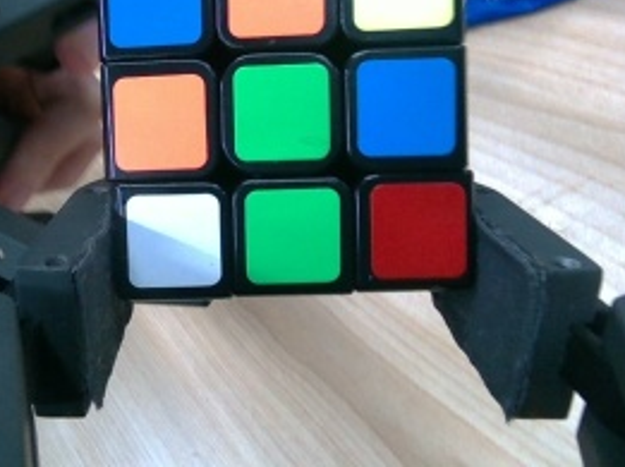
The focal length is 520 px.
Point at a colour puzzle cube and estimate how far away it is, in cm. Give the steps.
Position in the image: (283, 51)
Opposite edges: (106, 120), (465, 104)
Apparent size = √((465 - 106)² + (120 - 104)²) = 359 px
Real size ≈ 5.5 cm
Depth = focal length · real size / apparent size = 520 · 5.5 / 359 = 8.0 cm
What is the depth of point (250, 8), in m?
0.08
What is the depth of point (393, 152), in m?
0.08
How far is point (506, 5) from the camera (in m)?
0.22
